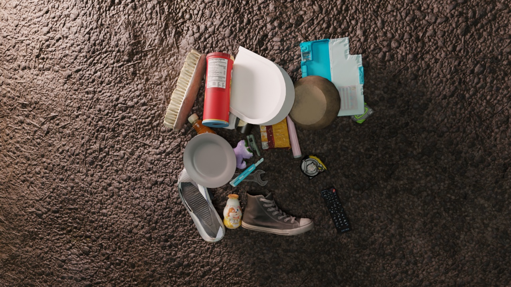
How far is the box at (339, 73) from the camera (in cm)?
107.3
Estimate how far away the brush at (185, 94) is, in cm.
116.6
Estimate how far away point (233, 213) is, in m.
1.178
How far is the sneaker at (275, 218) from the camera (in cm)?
116.8
